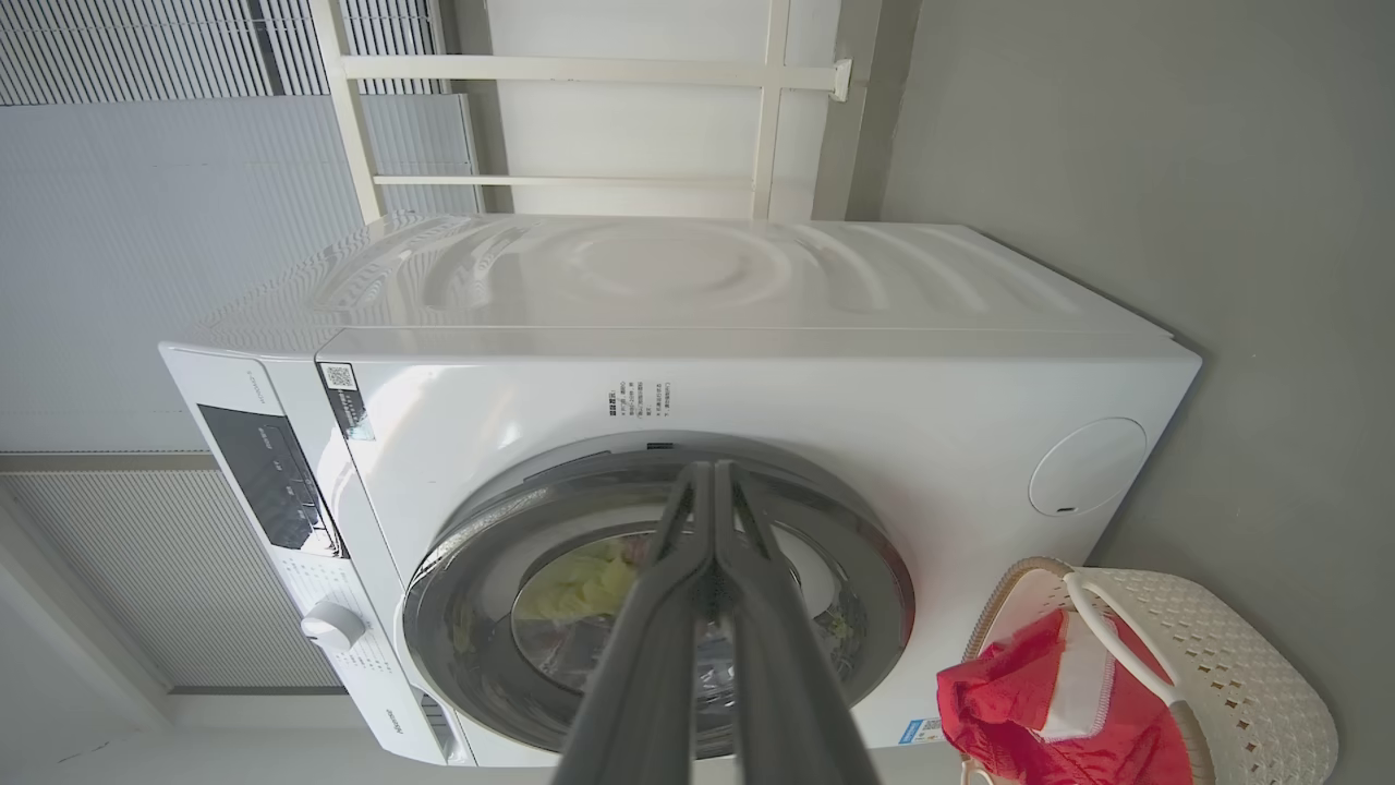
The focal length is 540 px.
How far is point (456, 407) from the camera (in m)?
0.375
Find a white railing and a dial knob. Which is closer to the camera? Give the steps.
White railing: pixel (767, 74), depth ≈ 96.9 cm
Dial knob: pixel (331, 625), depth ≈ 47.0 cm
Depths: 47.0 < 96.9
Closer to the camera: dial knob
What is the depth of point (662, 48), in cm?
96.8
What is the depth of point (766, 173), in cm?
107.4
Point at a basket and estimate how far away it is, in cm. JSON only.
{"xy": [1251, 715], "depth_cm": 29.1}
